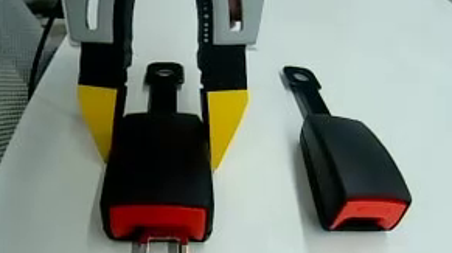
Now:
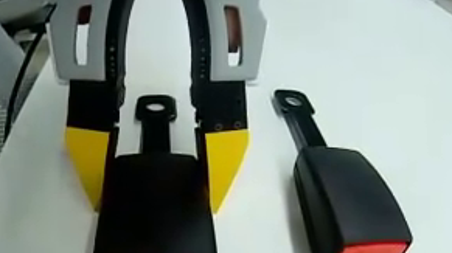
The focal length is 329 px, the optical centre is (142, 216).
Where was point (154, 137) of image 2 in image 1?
[162, 98]
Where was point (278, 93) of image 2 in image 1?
[287, 70]
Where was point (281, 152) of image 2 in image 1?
[288, 121]
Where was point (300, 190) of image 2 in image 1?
[305, 152]
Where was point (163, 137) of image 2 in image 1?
[171, 99]
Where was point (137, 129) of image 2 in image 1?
[146, 92]
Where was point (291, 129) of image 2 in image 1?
[298, 101]
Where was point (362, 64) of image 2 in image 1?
[370, 48]
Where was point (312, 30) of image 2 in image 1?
[322, 15]
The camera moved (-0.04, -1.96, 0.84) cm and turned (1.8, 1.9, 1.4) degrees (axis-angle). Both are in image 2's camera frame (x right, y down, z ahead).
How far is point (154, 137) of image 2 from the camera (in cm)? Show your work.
In image 1: (162, 98)
Lens distortion: too large to triangulate
Depth by eye ≈ 20.6 cm
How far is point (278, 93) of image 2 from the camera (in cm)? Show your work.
In image 1: (287, 70)
Lens distortion: too large to triangulate
Depth by eye ≈ 23.3 cm
